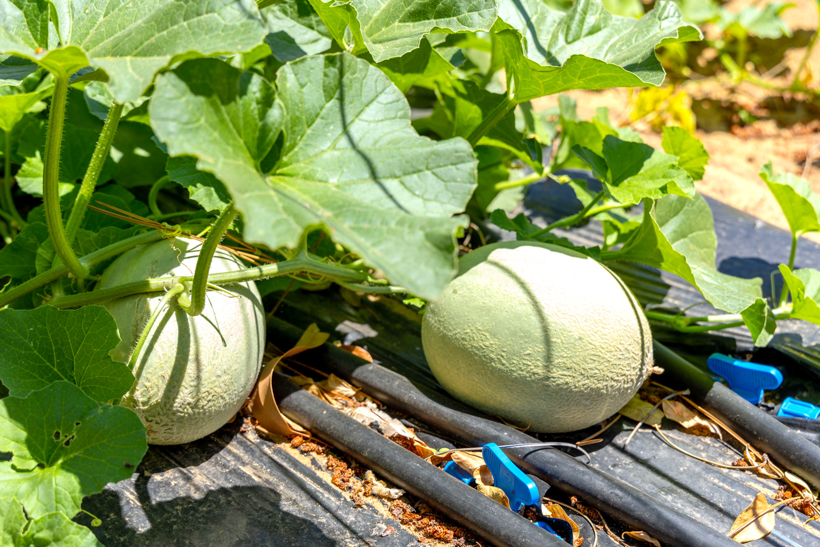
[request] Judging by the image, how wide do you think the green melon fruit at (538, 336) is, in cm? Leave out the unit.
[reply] 13.5
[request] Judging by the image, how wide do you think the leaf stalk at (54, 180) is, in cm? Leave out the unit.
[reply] 1.0
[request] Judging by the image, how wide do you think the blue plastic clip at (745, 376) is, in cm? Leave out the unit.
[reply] 2.9
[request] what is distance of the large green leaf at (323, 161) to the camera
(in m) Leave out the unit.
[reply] 0.515
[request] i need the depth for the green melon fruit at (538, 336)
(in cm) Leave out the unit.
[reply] 63.0
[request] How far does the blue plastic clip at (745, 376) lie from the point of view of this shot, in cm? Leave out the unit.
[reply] 73.0
